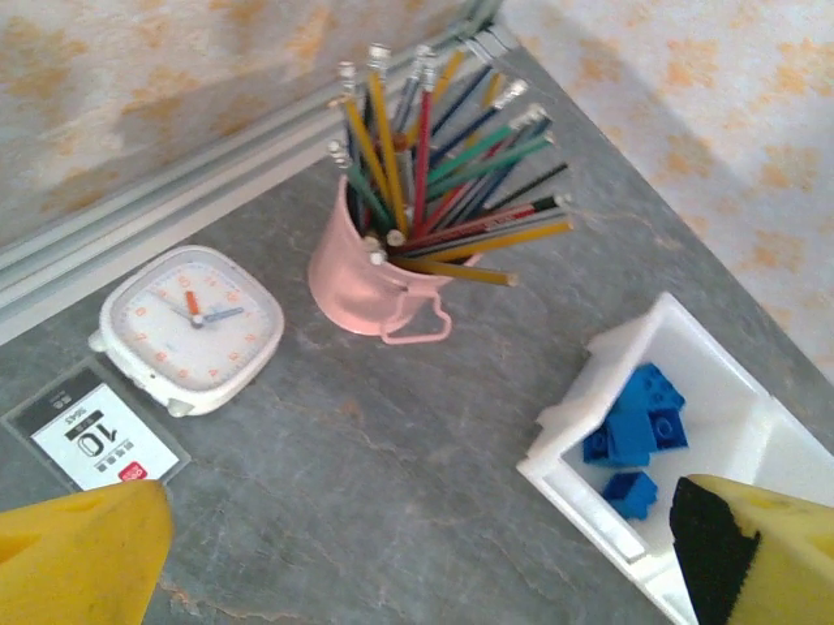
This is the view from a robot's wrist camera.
[request] Need depth of the bin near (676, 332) from the camera.
[reply] The camera is 16.4 inches from the bin.
[request] Which way, and how far, should the hand shift sideways to be centered on the bin?
[reply] 8.4 inches to the right, roughly.
[request] What lateral correction lines the TCP up with the white clock?
[reply] Looks like 5.5 inches to the left.
